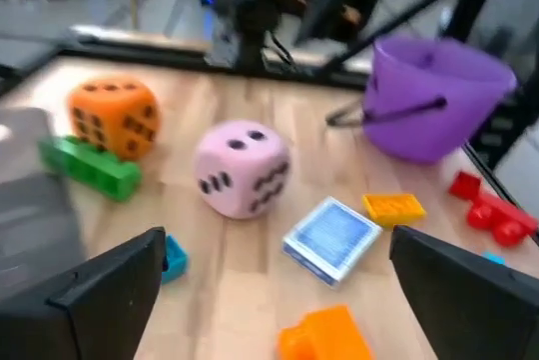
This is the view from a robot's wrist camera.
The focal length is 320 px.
Where should a highlight box go to cover the orange dotted die near <113, 106>, left or right? -> left
Turning the picture a quarter turn counterclockwise, is the pink die near <242, 150> then below or above the orange dotted die near <113, 106>? -> above
If the small blue plastic brick near <175, 253> were pushed straight toward the long green plastic brick near <71, 156>, which way would it move from the camera's view, right or left? -> left
